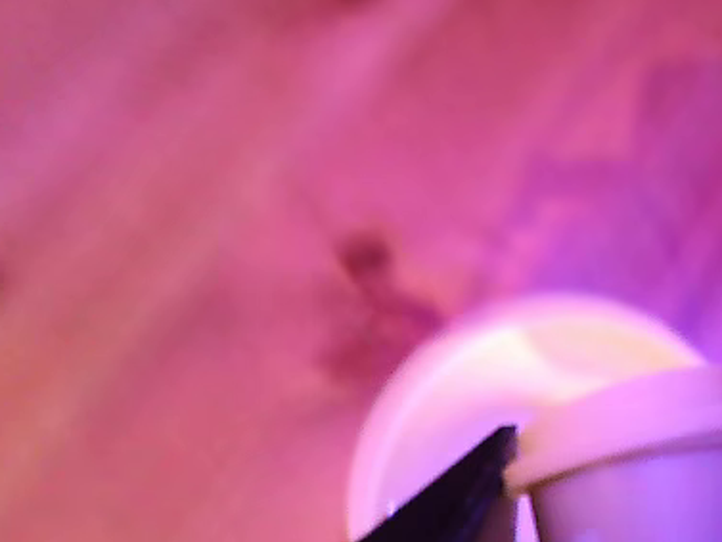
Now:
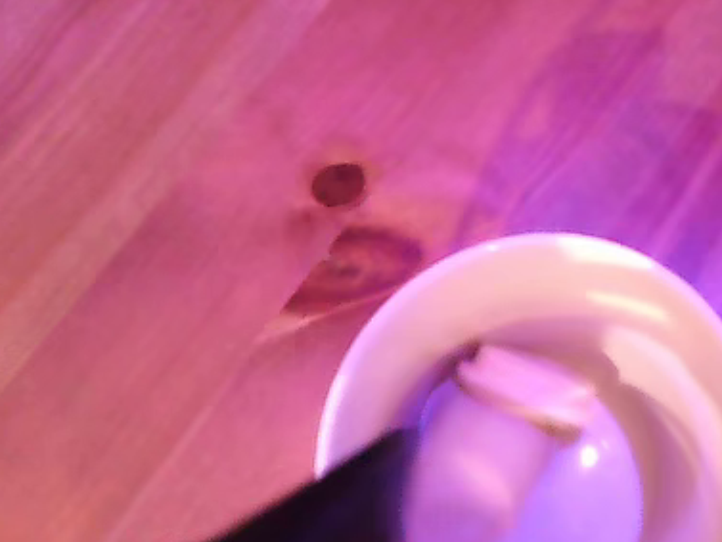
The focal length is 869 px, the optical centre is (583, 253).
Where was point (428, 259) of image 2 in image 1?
[444, 323]
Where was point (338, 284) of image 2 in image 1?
[359, 344]
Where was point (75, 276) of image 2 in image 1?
[125, 344]
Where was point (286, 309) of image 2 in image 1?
[313, 369]
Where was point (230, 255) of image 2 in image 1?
[265, 322]
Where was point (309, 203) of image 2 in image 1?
[336, 274]
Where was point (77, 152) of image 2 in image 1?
[129, 232]
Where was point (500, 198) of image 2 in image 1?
[510, 265]
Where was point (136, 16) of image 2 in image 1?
[183, 110]
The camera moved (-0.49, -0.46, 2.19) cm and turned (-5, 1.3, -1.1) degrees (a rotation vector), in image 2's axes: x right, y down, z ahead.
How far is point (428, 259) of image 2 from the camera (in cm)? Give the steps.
In image 1: (444, 323)
Lens distortion: small
Without the rotation = (444, 323) rotated by (5, -1.3, 1.1) degrees = (424, 244)
Shift in y = 244 - 259 = -15 px
Pixels from centre = 244 - 253 = -9 px
Depth = (focal length * move down - pixels from centre * move ahead) / shift = (869 * (-0.46) - (-9) * 2.19) / (-15) = (-399.74 - (-19.71)) / (-15) = -380.03 / (-15) = 25.3 cm
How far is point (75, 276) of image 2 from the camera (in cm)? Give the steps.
In image 1: (125, 344)
Lens distortion: small
Without the rotation = (125, 344) rotated by (5, -1.3, 1.1) degrees = (101, 259)
Shift in x = 101 - 75 = 26 px
Pixels from centre = 101 - 583 = -482 px
Depth = (focal length * move right - pixels from centre * move ahead) / shift = (869 * (-0.49) - (-482) * 2.19) / 26 = (-425.81 - (-1055.58)) / 26 = 629.77 / 26 = 24.2 cm
